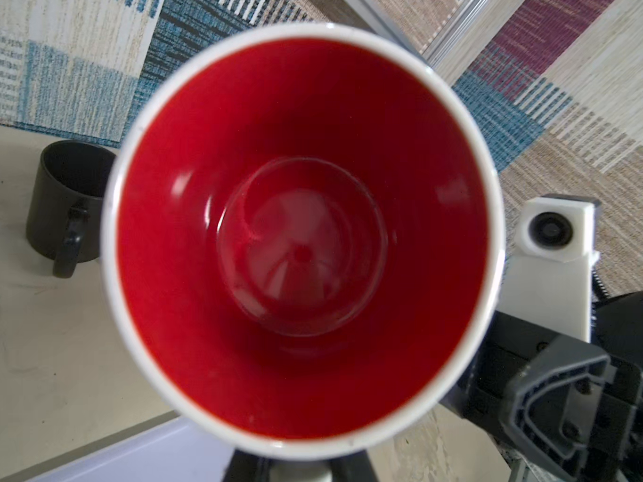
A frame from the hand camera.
Say the depth of the surface at 313,479. Report lengths in millimetres. Format: JSON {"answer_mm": 65}
What's the depth to the surface at 610,397, in millimetres? Format: JSON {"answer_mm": 182}
Is the surface at 22,478 out past 98 mm from the camera? Format: JSON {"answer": true}
The surface at 54,214 — depth, in millimetres? Format: JSON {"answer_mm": 293}
Depth check: which is nearer the camera, the surface at 177,438 or the surface at 521,437? Format: JSON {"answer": "surface at 521,437"}
Please report the distance between the lens and the surface at 324,419. Report lengths in millimetres. Format: JSON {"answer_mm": 71}
The surface at 54,214 from the surface at 177,438, distance, in millimetres? Format: JSON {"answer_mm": 233}
